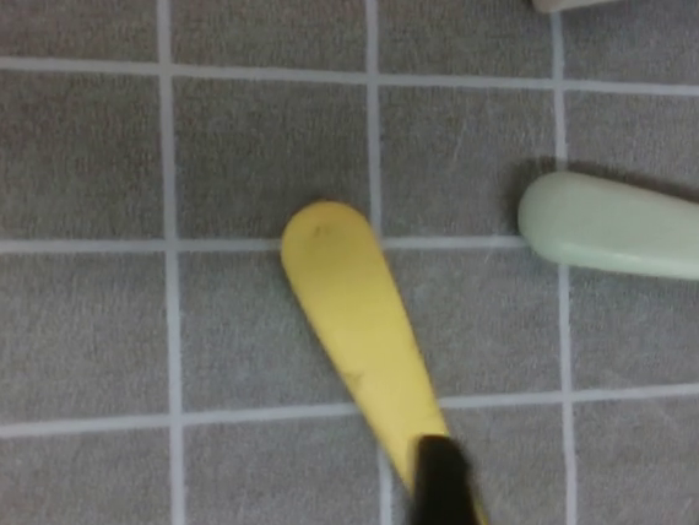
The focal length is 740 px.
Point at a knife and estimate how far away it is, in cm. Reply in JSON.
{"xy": [345, 295], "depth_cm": 17.6}
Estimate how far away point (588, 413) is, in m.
0.20
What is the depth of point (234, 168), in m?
0.18
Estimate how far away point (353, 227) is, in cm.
17.9
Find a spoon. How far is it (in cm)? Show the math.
Location: (613, 227)
Edges: (604, 270), (616, 182)
Size in pixels = √((616 - 604)² + (270 - 182)²) = 89 px
Physical size ≈ 2.4 cm
Depth = focal length · physical size / size in pixels = 740 · 2.4 / 89 = 20.0 cm
